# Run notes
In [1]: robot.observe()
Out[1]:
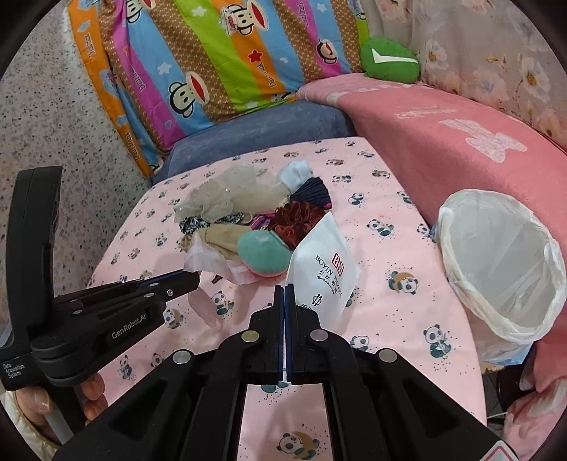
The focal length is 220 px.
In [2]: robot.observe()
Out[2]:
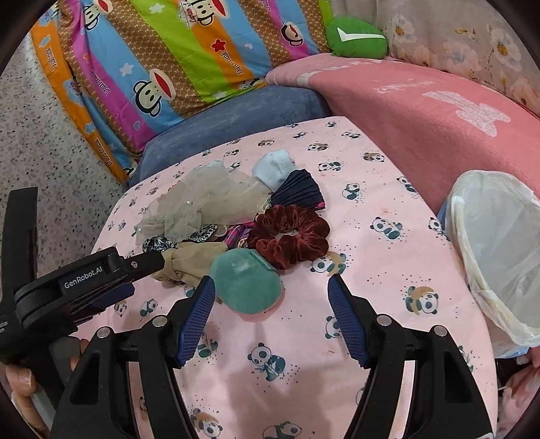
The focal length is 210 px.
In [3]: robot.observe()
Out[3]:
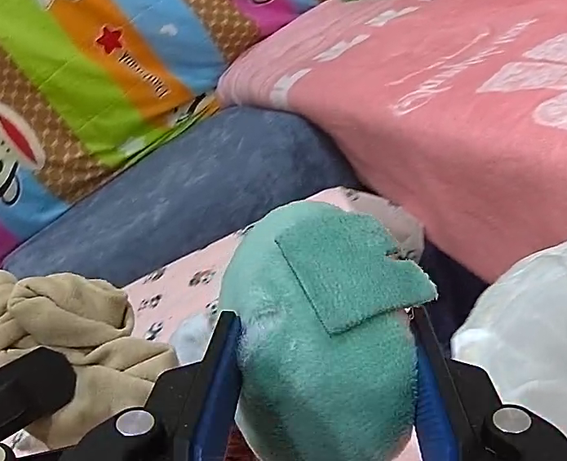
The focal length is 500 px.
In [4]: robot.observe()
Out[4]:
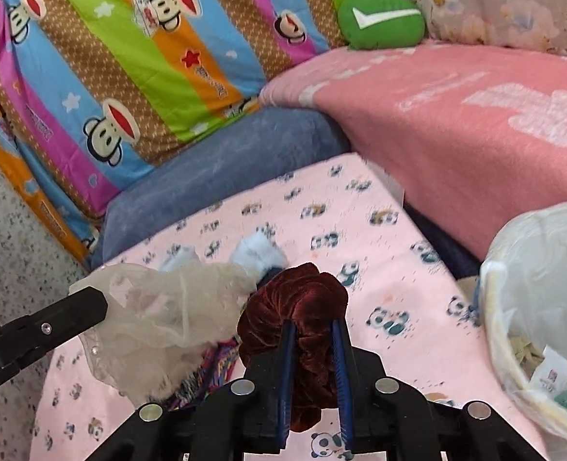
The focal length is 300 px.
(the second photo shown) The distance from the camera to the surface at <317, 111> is 681 mm.
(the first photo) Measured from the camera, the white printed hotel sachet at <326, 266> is 161 mm away.
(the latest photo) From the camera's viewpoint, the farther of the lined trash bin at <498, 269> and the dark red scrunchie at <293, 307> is the lined trash bin.
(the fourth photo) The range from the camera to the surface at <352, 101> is 630 mm.
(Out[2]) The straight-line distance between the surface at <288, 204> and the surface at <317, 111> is 620 mm.
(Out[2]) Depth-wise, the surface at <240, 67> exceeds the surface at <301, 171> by 536 mm.
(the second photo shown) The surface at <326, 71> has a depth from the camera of 608 mm.
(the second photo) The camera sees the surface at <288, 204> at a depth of 236 mm.
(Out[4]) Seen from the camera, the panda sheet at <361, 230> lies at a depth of 345 mm.
